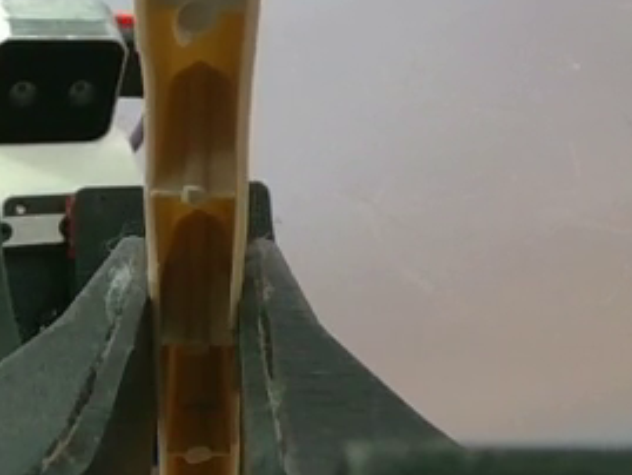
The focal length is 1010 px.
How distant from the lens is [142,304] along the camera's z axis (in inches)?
4.62

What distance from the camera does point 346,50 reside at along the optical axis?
2.422 feet

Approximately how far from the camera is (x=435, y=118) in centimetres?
75.5

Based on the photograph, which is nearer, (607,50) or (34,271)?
(34,271)

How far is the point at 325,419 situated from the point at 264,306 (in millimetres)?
31

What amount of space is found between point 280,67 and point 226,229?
64.1cm

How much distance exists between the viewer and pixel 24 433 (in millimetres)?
79

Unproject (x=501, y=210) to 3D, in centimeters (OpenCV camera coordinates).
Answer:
(13.9, -2.3, 78.1)

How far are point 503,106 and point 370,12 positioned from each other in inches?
4.78

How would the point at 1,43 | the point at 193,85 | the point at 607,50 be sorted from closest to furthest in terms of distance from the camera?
the point at 193,85 < the point at 1,43 < the point at 607,50

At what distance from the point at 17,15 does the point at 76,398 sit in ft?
0.76

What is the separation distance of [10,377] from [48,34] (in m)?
0.22

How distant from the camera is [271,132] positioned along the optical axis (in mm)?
762

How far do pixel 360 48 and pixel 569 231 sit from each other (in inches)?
8.39

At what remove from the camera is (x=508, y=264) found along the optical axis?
798mm

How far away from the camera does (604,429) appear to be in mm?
847

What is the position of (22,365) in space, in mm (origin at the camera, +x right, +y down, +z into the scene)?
(-28, 12, 96)

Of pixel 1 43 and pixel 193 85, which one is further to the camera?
pixel 1 43

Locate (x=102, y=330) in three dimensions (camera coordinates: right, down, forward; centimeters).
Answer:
(-2.2, 0.9, 10.4)

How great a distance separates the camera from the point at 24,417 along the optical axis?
82 mm

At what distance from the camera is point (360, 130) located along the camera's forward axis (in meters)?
0.76

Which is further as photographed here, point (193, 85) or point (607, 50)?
point (607, 50)

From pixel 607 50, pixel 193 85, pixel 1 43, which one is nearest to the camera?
pixel 193 85
